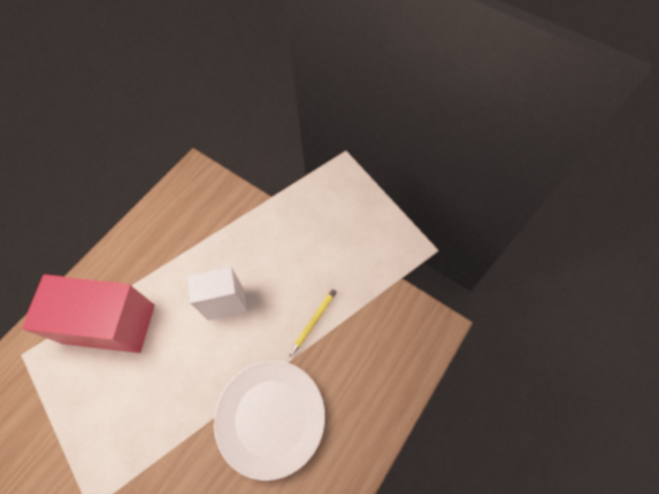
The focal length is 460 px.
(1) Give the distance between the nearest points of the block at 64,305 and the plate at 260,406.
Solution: 14.6cm
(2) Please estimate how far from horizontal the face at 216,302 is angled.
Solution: 89 deg
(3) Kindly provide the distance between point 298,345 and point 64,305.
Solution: 32.9cm
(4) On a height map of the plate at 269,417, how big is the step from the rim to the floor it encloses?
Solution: 1.3cm
